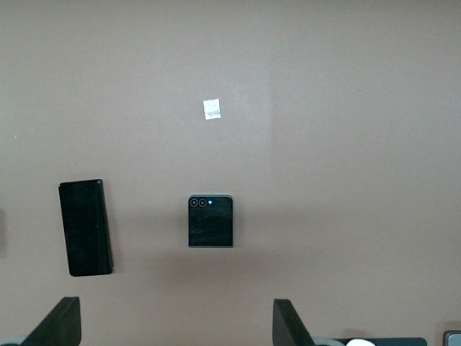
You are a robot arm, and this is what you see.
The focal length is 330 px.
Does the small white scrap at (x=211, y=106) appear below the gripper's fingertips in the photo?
no

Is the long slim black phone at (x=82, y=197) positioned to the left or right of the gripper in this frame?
left

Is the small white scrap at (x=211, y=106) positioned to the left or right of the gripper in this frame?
right

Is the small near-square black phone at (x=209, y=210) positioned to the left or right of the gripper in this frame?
right

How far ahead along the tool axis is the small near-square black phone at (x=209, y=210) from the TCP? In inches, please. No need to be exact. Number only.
14

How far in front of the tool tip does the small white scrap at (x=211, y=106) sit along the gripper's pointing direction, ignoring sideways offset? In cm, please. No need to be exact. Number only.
36

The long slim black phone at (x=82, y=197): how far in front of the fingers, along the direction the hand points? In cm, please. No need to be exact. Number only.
36

